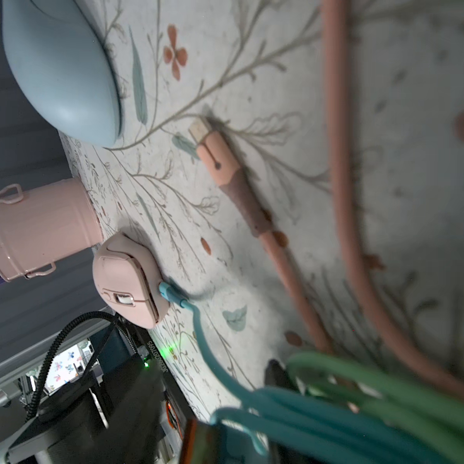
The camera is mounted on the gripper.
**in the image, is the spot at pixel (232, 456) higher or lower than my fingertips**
lower

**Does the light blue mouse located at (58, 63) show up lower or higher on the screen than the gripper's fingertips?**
higher

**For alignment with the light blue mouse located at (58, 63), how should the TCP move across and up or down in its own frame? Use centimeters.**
left: 7.7, up: 9.8

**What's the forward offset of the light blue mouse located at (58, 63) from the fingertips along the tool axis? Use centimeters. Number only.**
8.1

